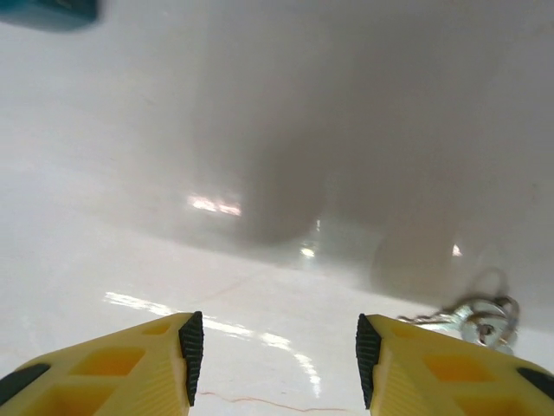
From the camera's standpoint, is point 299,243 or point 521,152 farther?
point 299,243

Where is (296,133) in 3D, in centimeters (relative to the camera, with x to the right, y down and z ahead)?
(0.6, -2.0, 9.2)

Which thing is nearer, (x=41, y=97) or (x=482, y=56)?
(x=482, y=56)

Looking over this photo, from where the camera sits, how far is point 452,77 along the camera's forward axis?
0.077 meters

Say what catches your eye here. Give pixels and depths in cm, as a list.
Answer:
- key (482, 317): 9.9 cm

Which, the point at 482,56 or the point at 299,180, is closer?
the point at 482,56

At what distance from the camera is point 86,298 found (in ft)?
0.472

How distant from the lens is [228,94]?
9.3cm

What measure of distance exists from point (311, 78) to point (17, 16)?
8.6 centimetres

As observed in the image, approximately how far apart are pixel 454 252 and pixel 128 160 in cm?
10.2

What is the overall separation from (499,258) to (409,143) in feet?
0.133

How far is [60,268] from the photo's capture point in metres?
0.141

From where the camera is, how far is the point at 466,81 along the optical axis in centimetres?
7.7

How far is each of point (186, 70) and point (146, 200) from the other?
4.5 cm

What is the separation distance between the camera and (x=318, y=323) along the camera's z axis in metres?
0.116

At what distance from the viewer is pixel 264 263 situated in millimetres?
112

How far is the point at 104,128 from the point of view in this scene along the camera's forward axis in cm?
10.8

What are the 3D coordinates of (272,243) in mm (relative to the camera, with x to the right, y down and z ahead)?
(-1, 11, 108)
